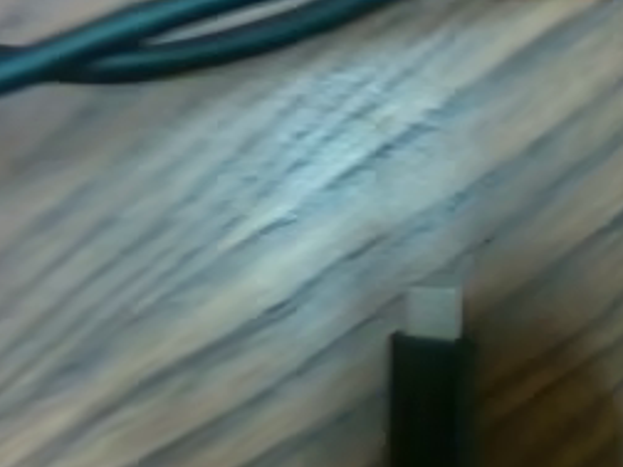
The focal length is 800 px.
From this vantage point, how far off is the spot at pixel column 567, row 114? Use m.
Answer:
0.116 m
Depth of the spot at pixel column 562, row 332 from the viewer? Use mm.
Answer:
114 mm
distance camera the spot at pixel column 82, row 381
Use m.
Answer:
0.125 m
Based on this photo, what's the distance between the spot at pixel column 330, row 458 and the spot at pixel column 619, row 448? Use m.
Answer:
0.043 m
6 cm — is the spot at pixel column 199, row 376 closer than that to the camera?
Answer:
No
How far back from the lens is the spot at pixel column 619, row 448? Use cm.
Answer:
11.2 cm
